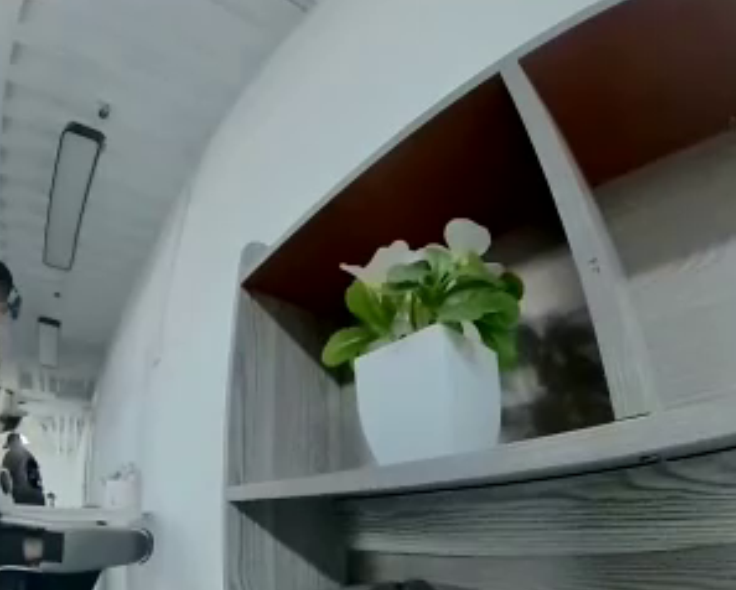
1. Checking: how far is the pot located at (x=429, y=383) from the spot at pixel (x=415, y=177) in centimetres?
16.1
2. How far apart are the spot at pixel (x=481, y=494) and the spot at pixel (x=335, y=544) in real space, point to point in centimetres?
17.1
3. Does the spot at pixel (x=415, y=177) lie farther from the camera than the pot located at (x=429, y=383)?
yes
